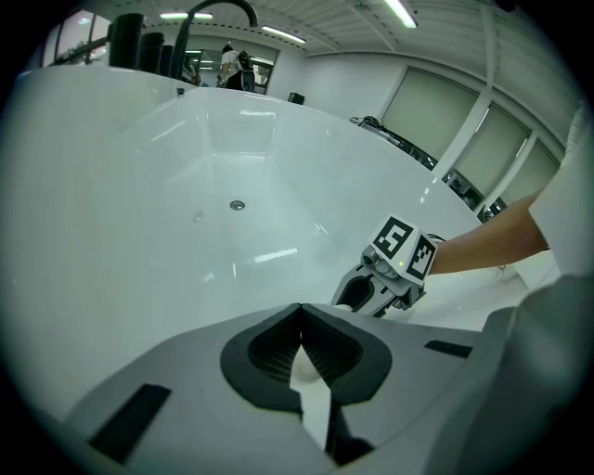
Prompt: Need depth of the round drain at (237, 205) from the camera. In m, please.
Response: Roughly 0.589 meters

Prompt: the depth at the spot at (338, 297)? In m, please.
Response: Roughly 0.235 meters

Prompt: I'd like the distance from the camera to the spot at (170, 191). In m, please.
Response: Roughly 0.518 meters

